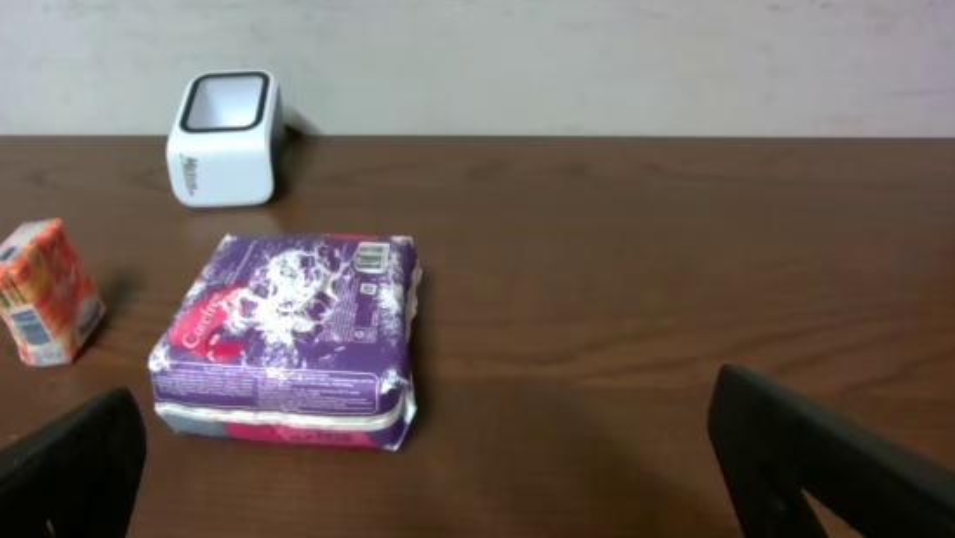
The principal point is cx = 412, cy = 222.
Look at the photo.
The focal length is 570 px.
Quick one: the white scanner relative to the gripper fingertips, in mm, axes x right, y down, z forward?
-153, -110, 370
